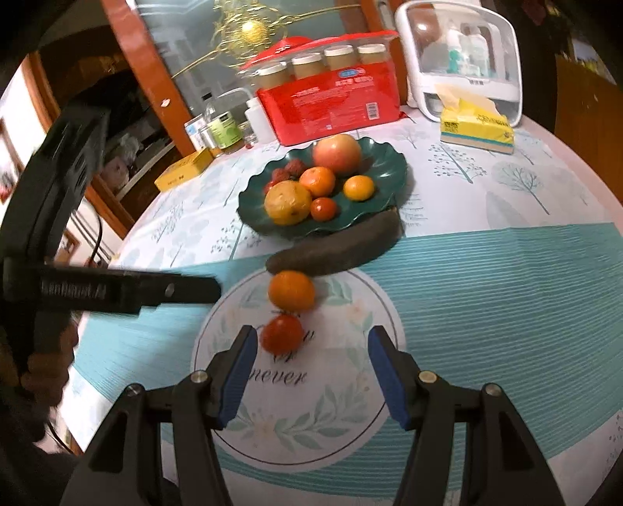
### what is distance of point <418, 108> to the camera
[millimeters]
464

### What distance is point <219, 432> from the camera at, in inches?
6.2

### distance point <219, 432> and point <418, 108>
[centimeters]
72.2

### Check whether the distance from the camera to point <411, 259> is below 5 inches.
Nope.

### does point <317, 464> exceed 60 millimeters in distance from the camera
Yep.

